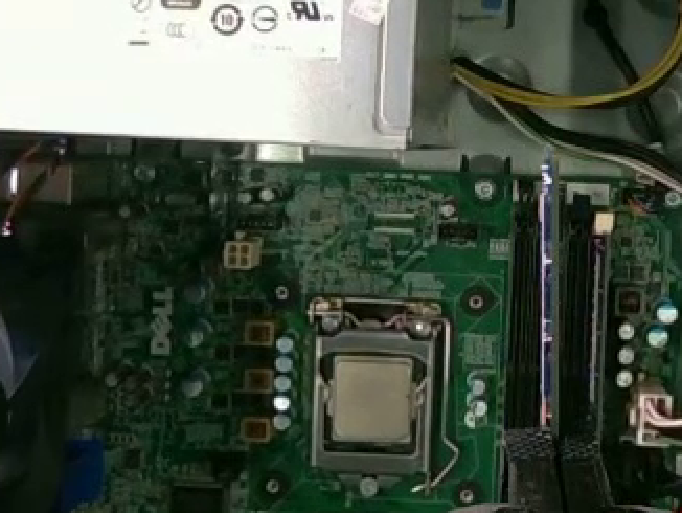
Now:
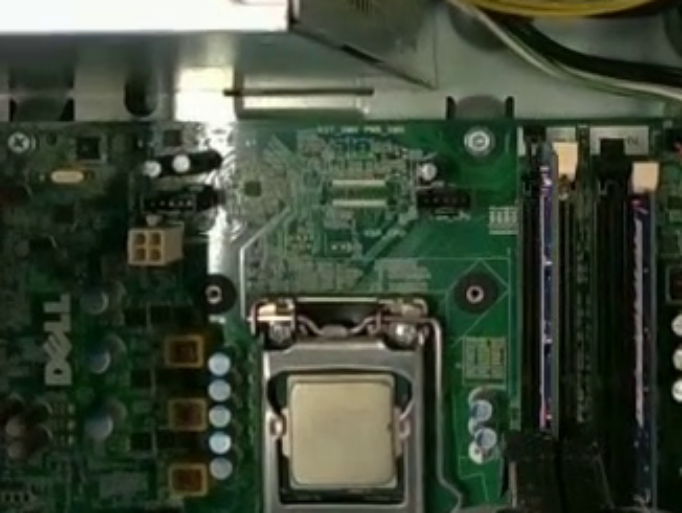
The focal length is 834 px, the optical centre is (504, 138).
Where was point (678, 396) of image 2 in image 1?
[621, 384]
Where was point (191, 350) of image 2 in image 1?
[264, 333]
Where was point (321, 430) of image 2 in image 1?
[356, 397]
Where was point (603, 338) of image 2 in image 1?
[568, 338]
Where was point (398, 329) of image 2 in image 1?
[418, 325]
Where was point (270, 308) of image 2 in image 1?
[325, 305]
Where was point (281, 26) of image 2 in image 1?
[402, 147]
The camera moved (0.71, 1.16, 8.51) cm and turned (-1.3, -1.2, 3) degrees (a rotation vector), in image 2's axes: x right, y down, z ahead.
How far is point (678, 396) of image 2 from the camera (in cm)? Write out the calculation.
Same point in image 1: (621, 384)
Lens distortion: small
With the camera's turn undone = (621, 384) rotated by (1.3, 1.2, -3) degrees = (650, 357)
Shift in y = 357 - 396 = -39 px
Pixels from centre = 357 - 138 = 219 px
Depth = (focal length · move down - pixels from centre · move ahead) / shift = (834 · 1.16 - 219 · 8.51) / (-39) = (967.44 - 1863.69) / (-39) = -896.25 / (-39) = 23.0 cm
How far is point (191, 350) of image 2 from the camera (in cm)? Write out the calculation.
Same point in image 1: (264, 333)
Lens distortion: small
With the camera's turn undone = (264, 333) rotated by (1.3, 1.2, -3) degrees = (294, 324)
Shift in x = 294 - 191 = 103 px
Pixels from centre = 294 - 504 = -210 px
Depth = (focal length · move right - pixels from centre · move ahead) / shift = (834 · 0.71 - (-210) · 8.51) / 103 = (592.14 - (-1787.1)) / 103 = 2379.24 / 103 = 23.1 cm
